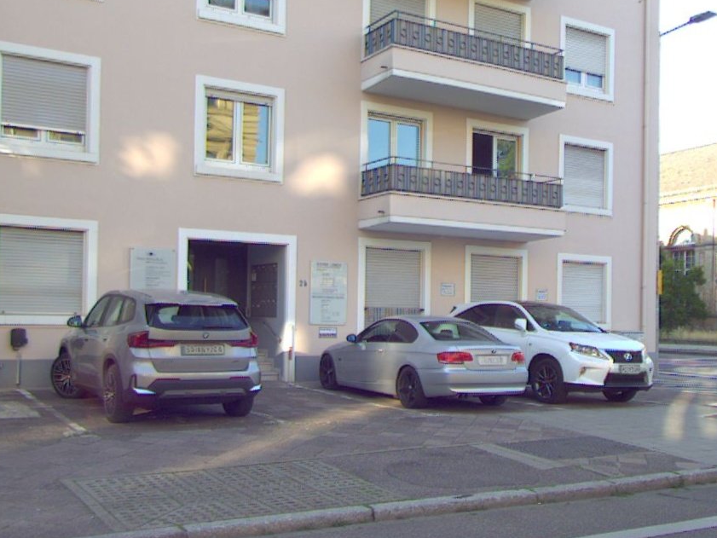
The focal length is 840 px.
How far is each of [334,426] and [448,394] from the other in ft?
13.7

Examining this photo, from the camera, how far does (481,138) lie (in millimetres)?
21779

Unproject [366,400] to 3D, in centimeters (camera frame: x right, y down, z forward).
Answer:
(12, 195, 1281)

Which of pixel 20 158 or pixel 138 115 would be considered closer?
pixel 20 158

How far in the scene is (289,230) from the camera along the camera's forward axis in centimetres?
1617

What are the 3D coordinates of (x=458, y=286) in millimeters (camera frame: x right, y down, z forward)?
(2162, 364, 18133)

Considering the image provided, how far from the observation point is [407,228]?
1755 cm

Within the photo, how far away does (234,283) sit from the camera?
17.6 meters

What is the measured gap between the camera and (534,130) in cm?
1935

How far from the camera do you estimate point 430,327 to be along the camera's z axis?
12.7m

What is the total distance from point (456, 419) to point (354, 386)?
13.2 ft

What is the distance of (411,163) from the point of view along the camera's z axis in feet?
53.2

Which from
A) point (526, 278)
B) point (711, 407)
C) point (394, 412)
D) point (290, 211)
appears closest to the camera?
point (394, 412)

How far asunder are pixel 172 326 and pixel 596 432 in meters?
5.34

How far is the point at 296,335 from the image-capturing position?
1619cm

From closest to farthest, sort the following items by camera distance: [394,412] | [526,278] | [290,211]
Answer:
[394,412]
[290,211]
[526,278]

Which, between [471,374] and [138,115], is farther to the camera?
[138,115]

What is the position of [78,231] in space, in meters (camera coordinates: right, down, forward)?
(-4.72, -0.59, 14.23)

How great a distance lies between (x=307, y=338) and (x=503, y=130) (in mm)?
6638

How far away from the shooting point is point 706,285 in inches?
2226

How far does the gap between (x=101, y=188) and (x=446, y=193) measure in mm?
6447

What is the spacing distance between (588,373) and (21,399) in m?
8.49

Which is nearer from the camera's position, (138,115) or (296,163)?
(138,115)
